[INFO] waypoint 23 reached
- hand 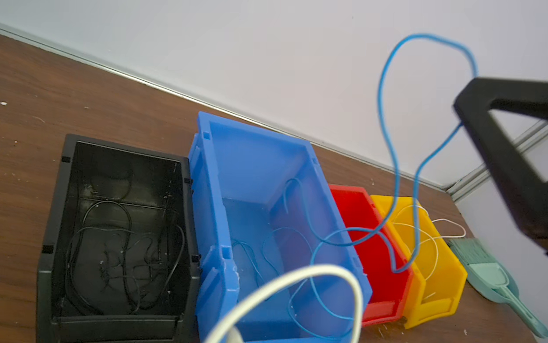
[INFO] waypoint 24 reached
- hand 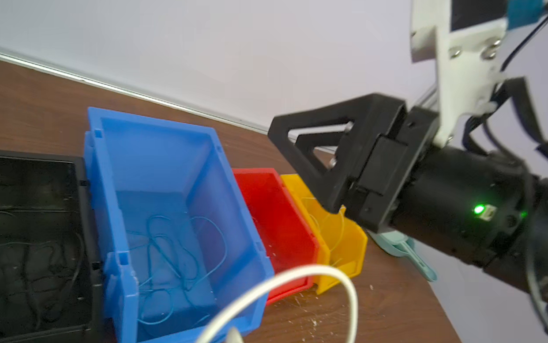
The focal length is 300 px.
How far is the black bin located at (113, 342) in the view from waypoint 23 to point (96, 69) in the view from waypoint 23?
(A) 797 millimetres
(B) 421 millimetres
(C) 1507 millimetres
B
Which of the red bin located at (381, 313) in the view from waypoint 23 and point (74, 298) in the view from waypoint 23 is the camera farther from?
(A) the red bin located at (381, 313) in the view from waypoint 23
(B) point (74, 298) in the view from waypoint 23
A
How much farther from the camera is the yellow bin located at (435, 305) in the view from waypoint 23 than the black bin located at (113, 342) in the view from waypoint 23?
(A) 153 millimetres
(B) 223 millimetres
B
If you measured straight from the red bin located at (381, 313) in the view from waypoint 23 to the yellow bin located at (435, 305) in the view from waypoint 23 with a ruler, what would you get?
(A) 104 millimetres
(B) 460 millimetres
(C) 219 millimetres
A
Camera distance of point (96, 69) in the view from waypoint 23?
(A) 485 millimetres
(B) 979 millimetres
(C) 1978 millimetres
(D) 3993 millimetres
A
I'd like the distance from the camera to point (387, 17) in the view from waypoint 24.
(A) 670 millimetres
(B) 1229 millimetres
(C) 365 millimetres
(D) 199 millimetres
A
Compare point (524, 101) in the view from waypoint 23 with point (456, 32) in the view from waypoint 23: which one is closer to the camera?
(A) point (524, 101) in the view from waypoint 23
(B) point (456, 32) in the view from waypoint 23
A
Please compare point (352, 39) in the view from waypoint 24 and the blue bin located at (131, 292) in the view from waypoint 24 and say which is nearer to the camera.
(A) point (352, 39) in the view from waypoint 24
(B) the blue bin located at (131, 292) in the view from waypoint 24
B
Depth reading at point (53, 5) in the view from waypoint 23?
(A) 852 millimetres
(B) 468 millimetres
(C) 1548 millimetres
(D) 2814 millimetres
B
